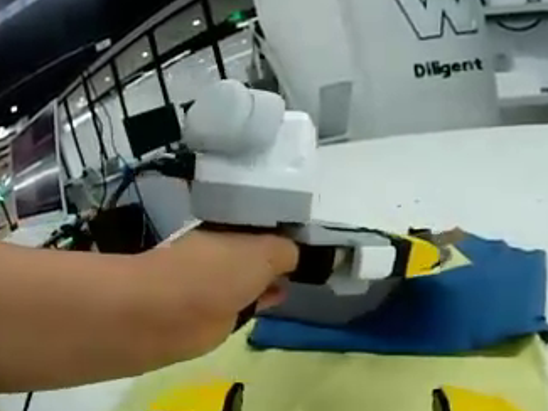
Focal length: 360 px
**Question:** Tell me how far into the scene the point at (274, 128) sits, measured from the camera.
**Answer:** It's about 0.2 metres away.

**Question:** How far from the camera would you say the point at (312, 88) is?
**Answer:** Approximately 2.6 metres.

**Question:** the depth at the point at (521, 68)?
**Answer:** Roughly 1.7 metres.

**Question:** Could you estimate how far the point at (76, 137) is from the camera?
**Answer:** It's 6.0 metres away.

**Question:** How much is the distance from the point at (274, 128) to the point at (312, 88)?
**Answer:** Roughly 2.6 metres in a straight line.

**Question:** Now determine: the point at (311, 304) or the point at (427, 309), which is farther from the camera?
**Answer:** The point at (311, 304) is deeper.

